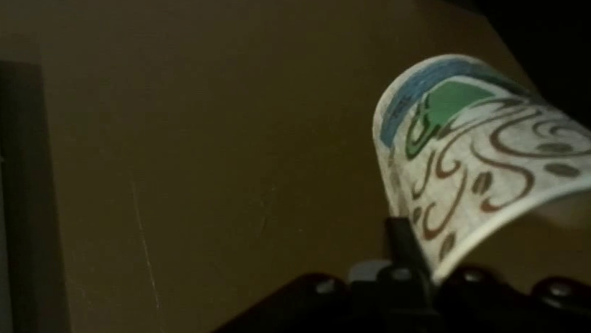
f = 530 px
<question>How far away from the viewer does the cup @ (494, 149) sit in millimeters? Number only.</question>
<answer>138</answer>
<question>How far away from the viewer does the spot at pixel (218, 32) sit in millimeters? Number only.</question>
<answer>573</answer>
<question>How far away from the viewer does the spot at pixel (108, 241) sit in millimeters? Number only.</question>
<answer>418</answer>
